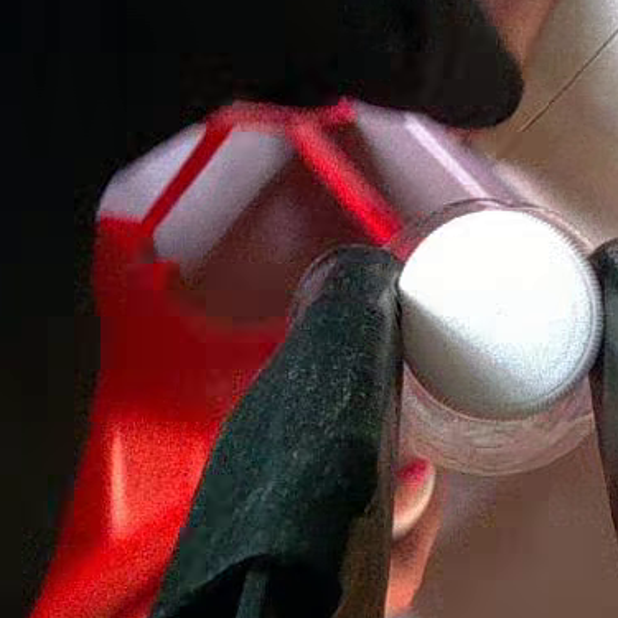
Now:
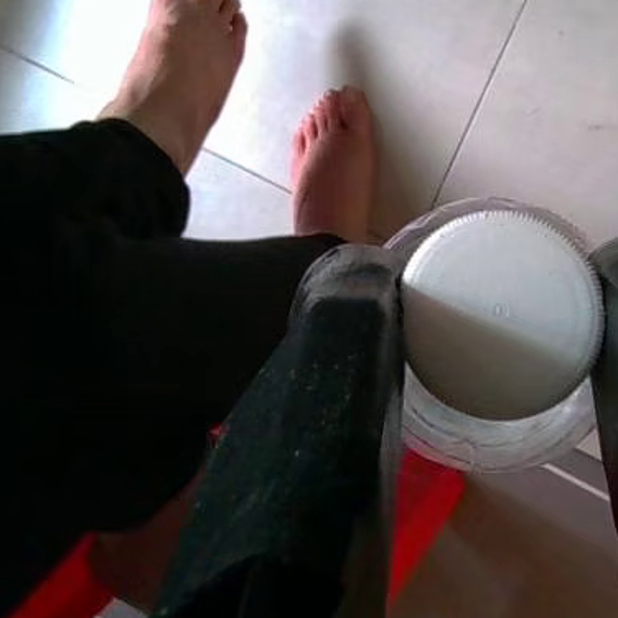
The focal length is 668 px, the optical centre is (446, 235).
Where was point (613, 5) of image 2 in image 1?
out of view
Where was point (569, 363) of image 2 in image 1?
moved
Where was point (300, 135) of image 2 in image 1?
out of view
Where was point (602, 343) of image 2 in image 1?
on the gripper
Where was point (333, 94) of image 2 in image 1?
out of view
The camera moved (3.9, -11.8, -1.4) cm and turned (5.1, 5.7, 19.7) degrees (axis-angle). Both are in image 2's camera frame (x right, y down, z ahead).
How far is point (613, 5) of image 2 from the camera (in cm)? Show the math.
In image 1: out of view, so can't triangulate
Estimated depth ≈ 61.5 cm
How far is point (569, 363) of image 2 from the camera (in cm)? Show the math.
In image 1: it moved, so can't triangulate
Estimated depth ≈ 8.5 cm
